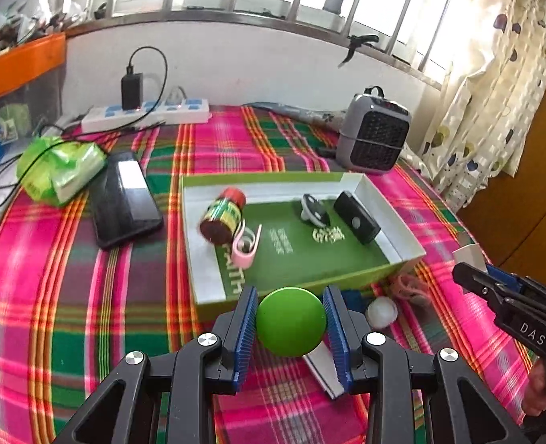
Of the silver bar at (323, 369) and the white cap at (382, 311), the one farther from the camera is the white cap.
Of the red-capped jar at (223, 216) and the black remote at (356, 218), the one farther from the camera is the black remote.
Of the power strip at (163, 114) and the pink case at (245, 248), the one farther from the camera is the power strip.
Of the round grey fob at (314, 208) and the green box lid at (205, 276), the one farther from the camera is the round grey fob.
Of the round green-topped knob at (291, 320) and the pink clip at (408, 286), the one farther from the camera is the pink clip.
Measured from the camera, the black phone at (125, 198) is 9.4 in away.
